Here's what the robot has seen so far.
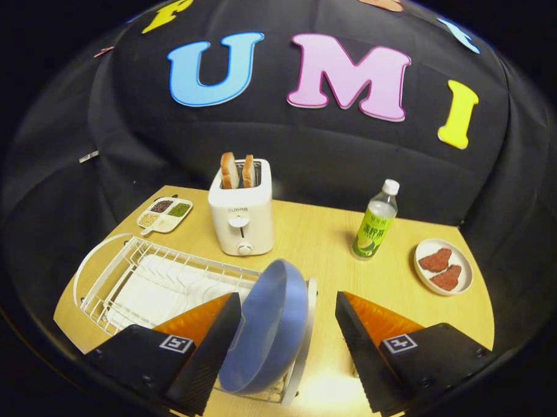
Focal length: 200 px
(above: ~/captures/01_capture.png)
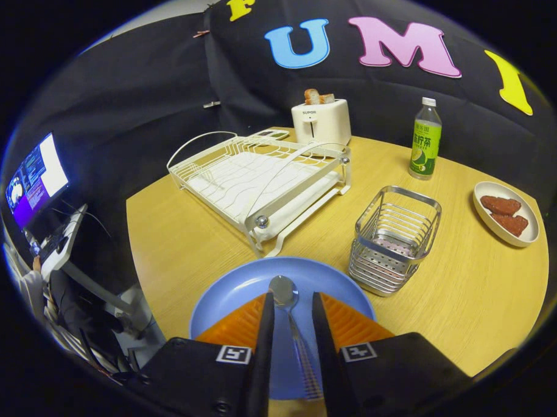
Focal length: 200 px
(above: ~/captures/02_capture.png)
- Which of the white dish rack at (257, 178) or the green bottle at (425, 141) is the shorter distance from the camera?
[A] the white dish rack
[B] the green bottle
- [B]
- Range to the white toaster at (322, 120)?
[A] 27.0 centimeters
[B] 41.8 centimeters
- [B]
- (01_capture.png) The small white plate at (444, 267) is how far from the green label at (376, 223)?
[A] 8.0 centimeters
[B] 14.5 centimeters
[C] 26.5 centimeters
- [C]
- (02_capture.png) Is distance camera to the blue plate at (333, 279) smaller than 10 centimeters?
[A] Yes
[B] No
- [B]
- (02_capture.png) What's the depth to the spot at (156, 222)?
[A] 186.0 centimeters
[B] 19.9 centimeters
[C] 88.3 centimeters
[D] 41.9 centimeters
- [D]
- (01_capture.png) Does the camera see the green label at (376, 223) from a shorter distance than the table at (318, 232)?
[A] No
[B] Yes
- [B]
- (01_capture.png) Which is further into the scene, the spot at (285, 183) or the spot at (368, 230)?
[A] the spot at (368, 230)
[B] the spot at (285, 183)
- [B]
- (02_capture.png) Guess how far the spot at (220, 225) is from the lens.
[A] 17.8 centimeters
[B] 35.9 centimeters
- [B]
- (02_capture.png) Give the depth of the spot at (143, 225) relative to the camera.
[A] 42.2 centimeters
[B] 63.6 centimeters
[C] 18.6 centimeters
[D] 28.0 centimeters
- [A]
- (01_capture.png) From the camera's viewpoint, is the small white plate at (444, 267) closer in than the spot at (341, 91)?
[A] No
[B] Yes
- [B]
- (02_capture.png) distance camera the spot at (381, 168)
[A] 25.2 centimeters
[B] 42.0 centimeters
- [B]
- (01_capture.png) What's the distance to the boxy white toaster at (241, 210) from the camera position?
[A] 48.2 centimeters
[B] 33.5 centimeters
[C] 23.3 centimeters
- [B]
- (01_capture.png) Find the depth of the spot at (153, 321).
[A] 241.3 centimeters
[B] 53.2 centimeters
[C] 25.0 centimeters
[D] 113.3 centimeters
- [C]
